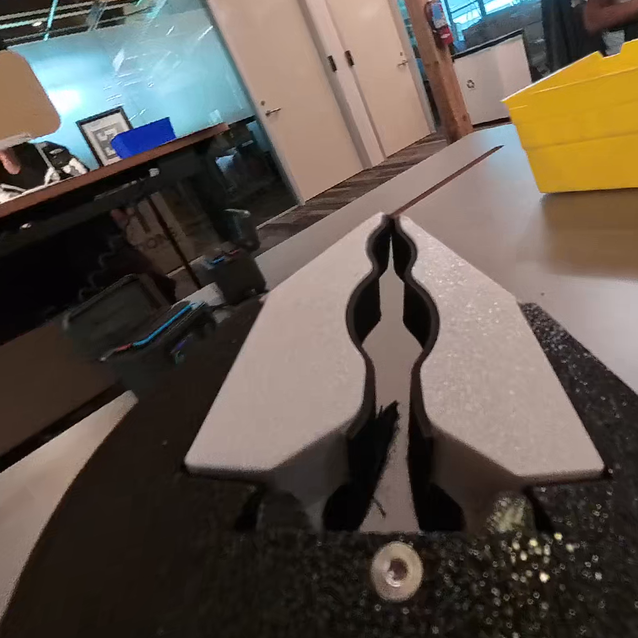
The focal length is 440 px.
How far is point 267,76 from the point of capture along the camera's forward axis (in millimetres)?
4003

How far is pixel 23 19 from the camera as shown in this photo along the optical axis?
125.30 inches

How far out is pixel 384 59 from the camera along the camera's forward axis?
4576 millimetres

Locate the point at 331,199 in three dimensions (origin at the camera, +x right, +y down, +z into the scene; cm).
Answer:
(15.8, -112.5, 403.8)

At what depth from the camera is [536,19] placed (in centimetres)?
406.1

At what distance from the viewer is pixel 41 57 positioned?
3237 mm

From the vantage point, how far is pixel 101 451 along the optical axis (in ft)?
0.247

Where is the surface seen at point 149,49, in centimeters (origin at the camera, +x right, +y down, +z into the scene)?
(-130.4, -215.2, 354.4)

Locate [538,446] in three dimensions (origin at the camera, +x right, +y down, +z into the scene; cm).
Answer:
(3.4, 1.9, 6.5)

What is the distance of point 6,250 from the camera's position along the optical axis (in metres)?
1.458

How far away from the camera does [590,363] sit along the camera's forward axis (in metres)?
0.076

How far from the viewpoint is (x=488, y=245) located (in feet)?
1.223

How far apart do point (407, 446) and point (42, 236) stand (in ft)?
5.140

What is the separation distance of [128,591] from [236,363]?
0.036 metres
